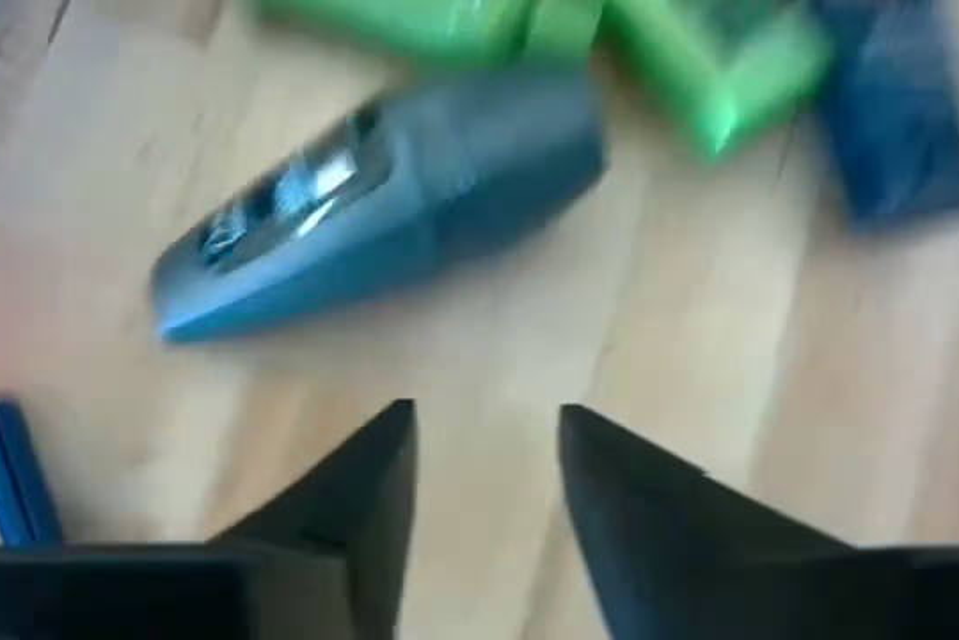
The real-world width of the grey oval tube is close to 39 millimetres.
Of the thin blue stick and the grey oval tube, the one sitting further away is the thin blue stick.
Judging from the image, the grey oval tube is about 108 millimetres long.
